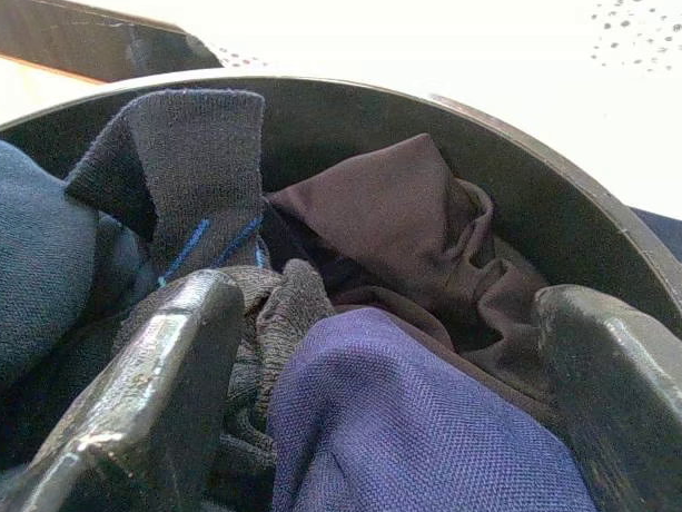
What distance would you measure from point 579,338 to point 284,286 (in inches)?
3.27

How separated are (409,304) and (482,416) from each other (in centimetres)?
9.4

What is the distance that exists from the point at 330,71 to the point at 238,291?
0.437 feet

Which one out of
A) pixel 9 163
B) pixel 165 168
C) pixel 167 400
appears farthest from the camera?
pixel 165 168

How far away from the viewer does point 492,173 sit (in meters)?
0.196

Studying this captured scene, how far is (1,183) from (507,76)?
0.214 m

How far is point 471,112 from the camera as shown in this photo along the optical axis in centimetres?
19.2

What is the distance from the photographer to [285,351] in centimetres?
11.8

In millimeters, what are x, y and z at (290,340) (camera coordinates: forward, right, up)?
(122, -13, -23)

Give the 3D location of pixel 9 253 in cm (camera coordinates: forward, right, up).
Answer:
(10.9, -8.0, 0.1)

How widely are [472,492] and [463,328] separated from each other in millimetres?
108

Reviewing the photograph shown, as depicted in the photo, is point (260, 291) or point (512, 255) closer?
point (260, 291)

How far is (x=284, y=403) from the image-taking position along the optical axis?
97mm

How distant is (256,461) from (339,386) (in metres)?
0.025

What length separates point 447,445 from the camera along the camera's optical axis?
0.074m

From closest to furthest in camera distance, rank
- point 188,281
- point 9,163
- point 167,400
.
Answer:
1. point 167,400
2. point 188,281
3. point 9,163

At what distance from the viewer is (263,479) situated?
9.6 cm

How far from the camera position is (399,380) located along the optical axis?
0.281ft

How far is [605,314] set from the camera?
0.246 feet

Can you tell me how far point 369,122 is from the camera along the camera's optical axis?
206 millimetres

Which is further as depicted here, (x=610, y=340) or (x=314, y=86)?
(x=314, y=86)

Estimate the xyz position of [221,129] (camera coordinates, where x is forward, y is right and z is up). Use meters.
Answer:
(0.178, -0.047, 0.050)

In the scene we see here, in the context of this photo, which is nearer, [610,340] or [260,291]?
[610,340]
